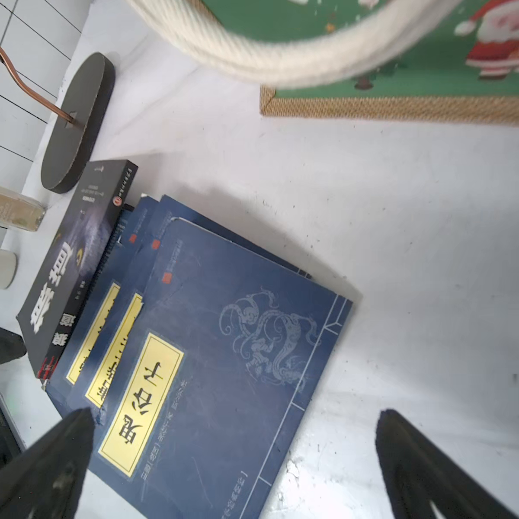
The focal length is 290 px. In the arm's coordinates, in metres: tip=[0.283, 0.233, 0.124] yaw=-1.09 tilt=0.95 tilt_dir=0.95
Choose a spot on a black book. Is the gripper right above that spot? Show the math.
Black book: at (81, 265)
Spot straight below the gripper: (327, 400)
Offset right in the image ~ -0.207 m
Offset up in the image ~ 0.103 m
Image right, in the arm's axes = (cos(yaw), sin(yaw)) = (cos(-1.09), sin(-1.09)) = (0.462, -0.887)
Image up, in the arm's axes = (-sin(yaw), cos(yaw)) = (0.887, 0.462)
Move = offset right * image right + offset up * image up = -0.207 * (0.462, -0.887) + 0.103 * (0.887, 0.462) = (-0.004, 0.231) m
Target = tip + move = (0.283, 0.233) + (-0.004, 0.231) = (0.279, 0.464) m
Distance to move = sqrt((-0.004)**2 + 0.231**2) = 0.231 m
Lined up (within 0.02 m)? 0.231 >= 0.02, so no
